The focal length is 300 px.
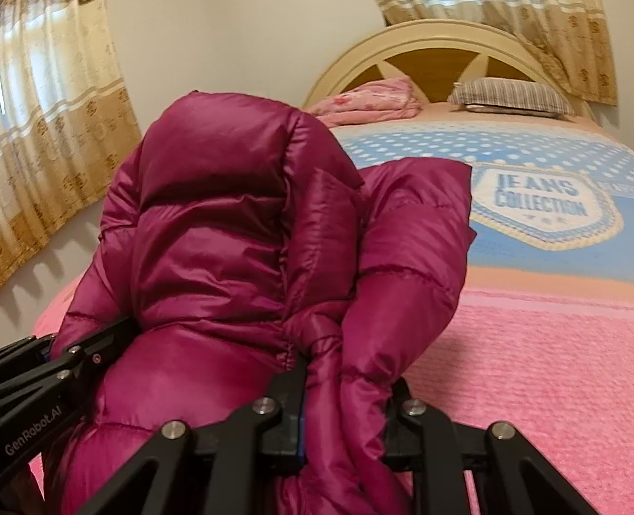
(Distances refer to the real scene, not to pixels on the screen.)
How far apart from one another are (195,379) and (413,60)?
5.771ft

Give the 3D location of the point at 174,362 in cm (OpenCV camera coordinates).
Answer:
(-5.3, 3.7, 9.6)

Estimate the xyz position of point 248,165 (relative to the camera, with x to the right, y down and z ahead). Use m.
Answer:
(-0.028, -0.038, 0.117)

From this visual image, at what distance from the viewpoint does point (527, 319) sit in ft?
0.692

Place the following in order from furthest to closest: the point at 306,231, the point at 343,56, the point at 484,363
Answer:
the point at 343,56, the point at 484,363, the point at 306,231

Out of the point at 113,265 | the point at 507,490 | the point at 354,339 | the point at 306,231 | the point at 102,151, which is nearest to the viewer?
the point at 507,490

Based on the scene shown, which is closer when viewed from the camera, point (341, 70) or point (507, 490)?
point (507, 490)

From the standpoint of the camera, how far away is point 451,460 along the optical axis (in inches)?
1.98

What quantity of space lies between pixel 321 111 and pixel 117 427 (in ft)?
4.814

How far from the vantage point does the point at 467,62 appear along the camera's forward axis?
118.3 centimetres

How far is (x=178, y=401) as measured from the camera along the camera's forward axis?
3.29 inches

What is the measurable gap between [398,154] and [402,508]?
72.0cm

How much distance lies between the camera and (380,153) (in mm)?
722

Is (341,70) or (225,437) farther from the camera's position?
(341,70)

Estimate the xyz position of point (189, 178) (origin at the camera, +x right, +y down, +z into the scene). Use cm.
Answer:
(-5.6, -3.5, 12.0)

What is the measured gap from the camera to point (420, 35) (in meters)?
1.212

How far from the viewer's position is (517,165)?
0.496 m

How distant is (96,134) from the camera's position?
108.4 cm

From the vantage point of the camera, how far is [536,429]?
5.17 inches

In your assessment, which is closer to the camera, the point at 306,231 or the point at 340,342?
the point at 340,342

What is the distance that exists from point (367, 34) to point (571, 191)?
1561mm

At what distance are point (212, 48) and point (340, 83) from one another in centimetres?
100.5

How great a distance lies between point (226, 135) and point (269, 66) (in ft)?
6.907
